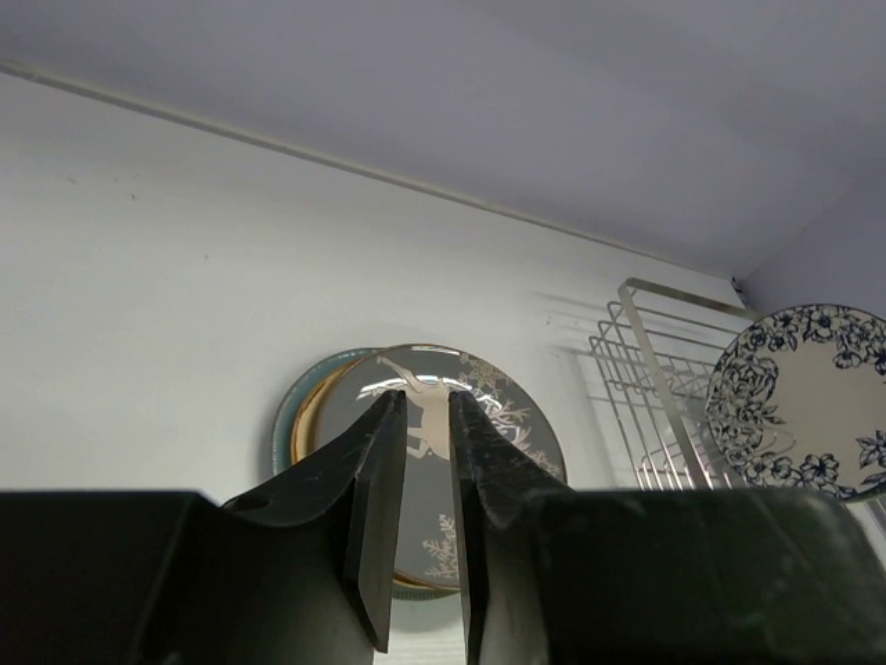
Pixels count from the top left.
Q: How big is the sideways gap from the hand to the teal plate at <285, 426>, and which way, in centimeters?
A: 11.4 cm left or so.
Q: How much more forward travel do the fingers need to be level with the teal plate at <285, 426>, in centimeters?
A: Estimated 12.3 cm.
